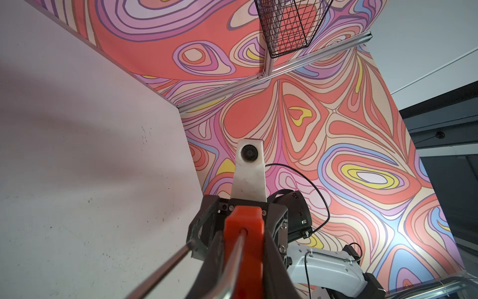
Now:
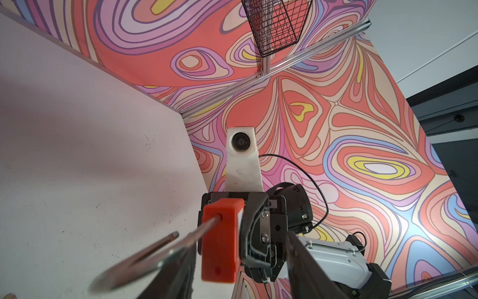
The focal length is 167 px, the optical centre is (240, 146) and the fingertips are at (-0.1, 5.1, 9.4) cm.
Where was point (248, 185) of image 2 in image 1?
[252, 194]
